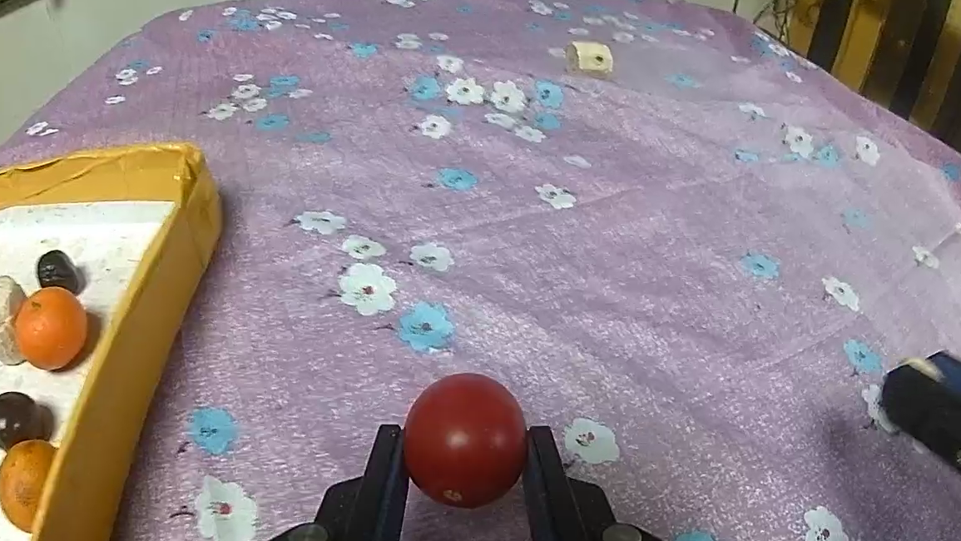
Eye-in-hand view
proximity winner the purple flowered cloth located at (x=694, y=253) vs the red fruit located at (x=468, y=426)	The red fruit.
width (the red fruit located at (x=468, y=426))	0.025 m.
the red fruit located at (x=468, y=426) to the purple flowered cloth located at (x=694, y=253) straight line	0.167 m.
